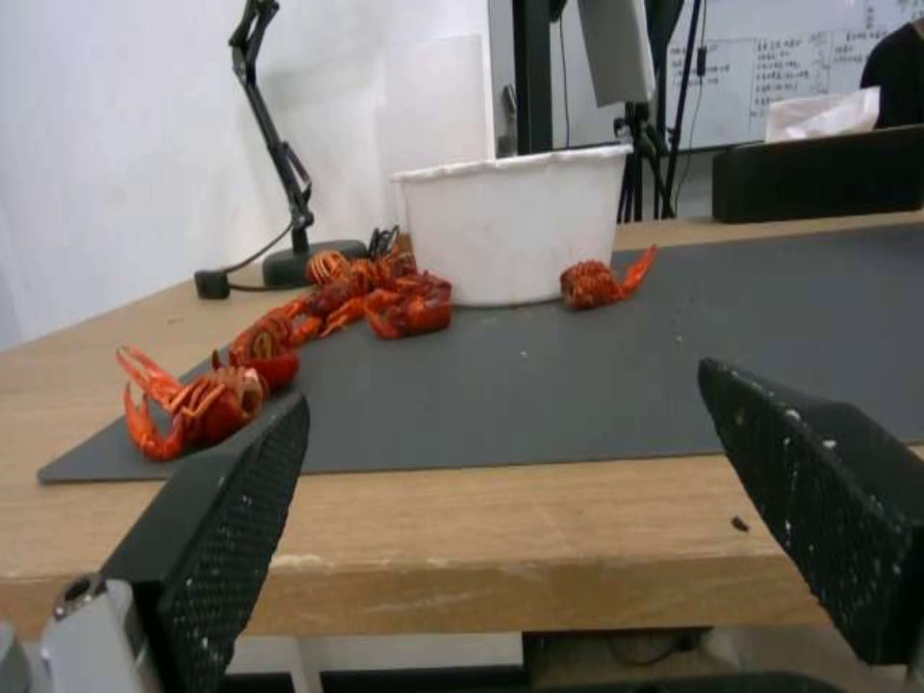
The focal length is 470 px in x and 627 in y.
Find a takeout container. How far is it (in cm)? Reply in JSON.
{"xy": [496, 227], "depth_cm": 37.3}
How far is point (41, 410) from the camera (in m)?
0.319
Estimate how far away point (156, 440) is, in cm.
23.3
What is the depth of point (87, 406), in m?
0.318
